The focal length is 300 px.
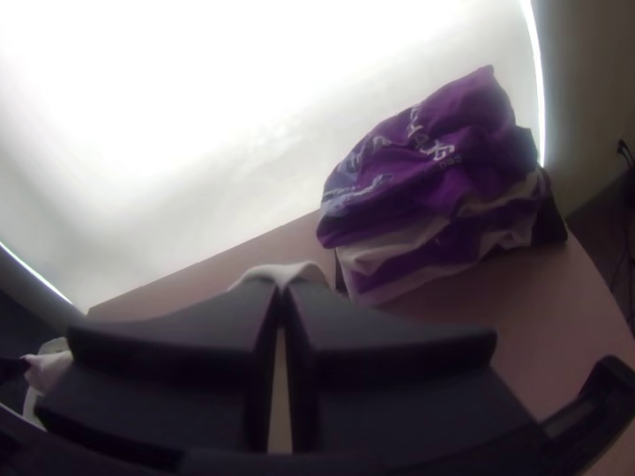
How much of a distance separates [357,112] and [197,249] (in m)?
0.550

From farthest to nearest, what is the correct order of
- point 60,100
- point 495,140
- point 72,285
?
point 72,285, point 60,100, point 495,140

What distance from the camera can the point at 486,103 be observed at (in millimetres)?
286

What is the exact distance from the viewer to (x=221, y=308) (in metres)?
0.064

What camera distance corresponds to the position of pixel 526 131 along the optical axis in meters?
0.255

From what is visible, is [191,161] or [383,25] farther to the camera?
[191,161]

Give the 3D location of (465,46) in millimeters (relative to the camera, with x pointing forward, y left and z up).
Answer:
(484, -324, 382)

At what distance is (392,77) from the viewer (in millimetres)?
527

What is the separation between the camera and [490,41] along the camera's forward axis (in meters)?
0.475

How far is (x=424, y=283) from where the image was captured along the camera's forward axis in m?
0.392

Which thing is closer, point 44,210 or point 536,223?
point 536,223

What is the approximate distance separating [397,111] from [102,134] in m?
0.647

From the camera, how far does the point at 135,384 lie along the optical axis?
0.036 m

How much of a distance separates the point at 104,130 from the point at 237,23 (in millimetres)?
372

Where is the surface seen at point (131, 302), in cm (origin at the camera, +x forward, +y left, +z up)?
(68.9, 48.6, -18.8)

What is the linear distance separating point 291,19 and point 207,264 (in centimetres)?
53.1

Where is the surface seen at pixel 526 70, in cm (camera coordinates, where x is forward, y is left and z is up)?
(52.4, -52.7, 37.8)

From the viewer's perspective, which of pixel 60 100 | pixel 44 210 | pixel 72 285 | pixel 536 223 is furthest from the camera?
pixel 72 285

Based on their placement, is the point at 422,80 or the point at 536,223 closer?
the point at 536,223

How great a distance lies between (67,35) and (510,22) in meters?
0.945

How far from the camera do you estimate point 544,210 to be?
316 millimetres

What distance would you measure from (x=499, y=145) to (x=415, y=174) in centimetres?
10.2

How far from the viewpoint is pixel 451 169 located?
28.2 cm
